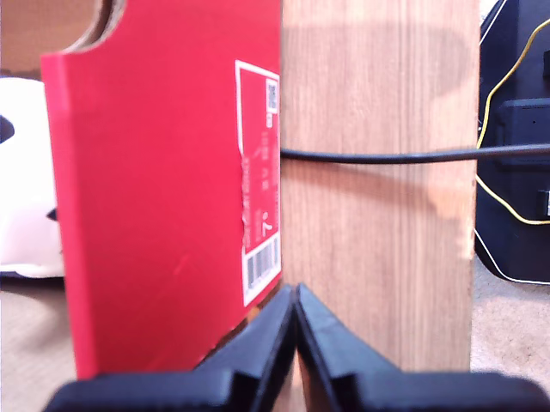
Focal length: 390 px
**What is the distance between the camera and pixel 408,153 in inches? Return JSON.**
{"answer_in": 6.3}

**Range to pixel 256,236 in inches? Return JSON.**
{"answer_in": 6.1}

**Tell which is farther away: pixel 455,260 or pixel 99,202. Return JSON.**
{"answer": "pixel 455,260"}

**What is the depth value of pixel 32,44 in inches? Return JSON.**
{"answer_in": 8.2}

**What depth would a depth sensor at the camera report for pixel 205,206 in inches? Return JSON.**
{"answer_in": 4.6}

**Find the depth of pixel 378,318. (Unit: inches) Return JSON.**
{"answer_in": 6.9}

